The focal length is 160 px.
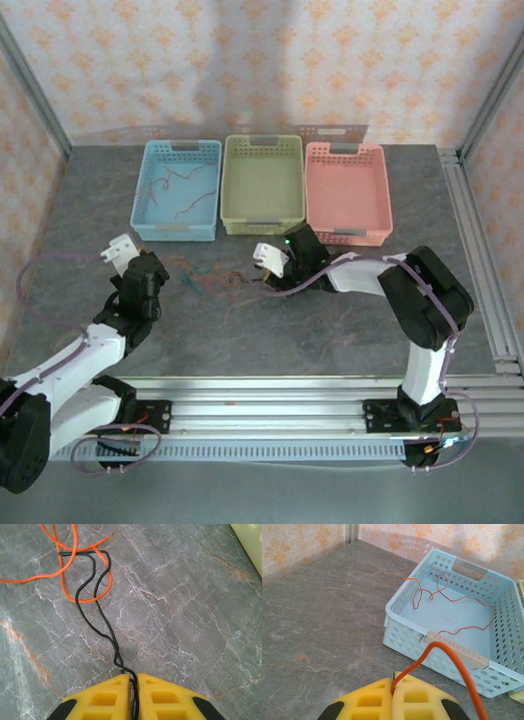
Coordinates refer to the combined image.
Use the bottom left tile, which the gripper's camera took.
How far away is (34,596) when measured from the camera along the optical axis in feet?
0.36

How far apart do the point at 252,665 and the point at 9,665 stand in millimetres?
165

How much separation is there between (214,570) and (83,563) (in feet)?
0.35

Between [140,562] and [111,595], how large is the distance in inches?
1.44

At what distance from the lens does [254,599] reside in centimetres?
13.0

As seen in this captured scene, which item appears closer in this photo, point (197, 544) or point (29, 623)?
point (29, 623)

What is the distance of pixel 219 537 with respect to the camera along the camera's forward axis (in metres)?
0.14

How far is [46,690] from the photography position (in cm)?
9.7

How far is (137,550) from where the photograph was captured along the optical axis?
0.427ft

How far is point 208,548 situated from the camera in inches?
5.45

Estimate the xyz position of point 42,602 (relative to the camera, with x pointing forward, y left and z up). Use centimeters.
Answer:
(11.1, 6.3, 1.3)

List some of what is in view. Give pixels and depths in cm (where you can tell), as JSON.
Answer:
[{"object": "black cable", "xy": [102, 613]}, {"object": "table", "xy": [184, 605], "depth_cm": 12.2}, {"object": "orange cable", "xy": [62, 577]}]

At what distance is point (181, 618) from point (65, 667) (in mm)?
87

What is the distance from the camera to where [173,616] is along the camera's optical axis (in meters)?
0.12

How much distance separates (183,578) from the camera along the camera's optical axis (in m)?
0.13

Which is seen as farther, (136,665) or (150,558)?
(150,558)

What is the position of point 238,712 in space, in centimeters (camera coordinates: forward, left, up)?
(10.6, -7.1, -6.2)

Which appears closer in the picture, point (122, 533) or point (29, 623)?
point (29, 623)
